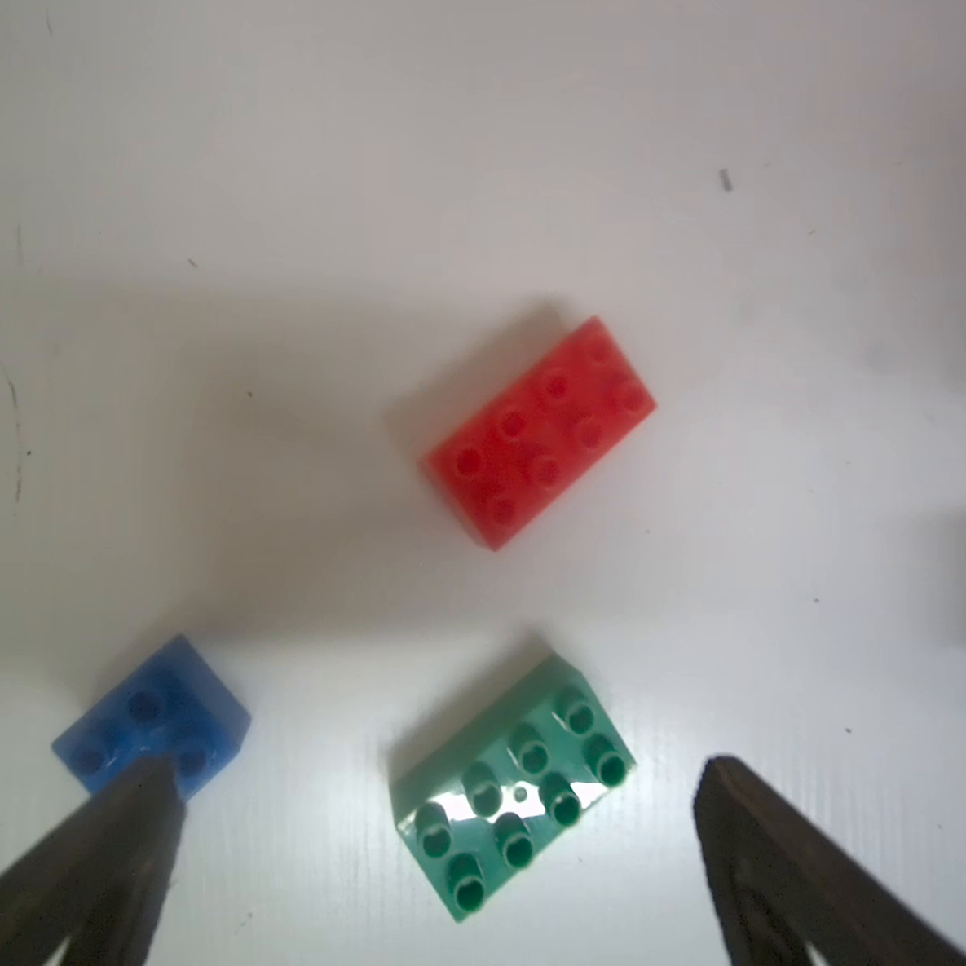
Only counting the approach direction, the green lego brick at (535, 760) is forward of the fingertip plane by 1.5 inches.
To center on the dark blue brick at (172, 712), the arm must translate left.
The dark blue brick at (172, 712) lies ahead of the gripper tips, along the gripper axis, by 1.3 inches.
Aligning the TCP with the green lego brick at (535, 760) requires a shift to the right.
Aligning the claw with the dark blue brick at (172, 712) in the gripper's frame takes 2.5 inches left and 0.8 inches down.
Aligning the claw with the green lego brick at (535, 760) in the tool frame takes 1.1 inches right and 1.8 inches down.
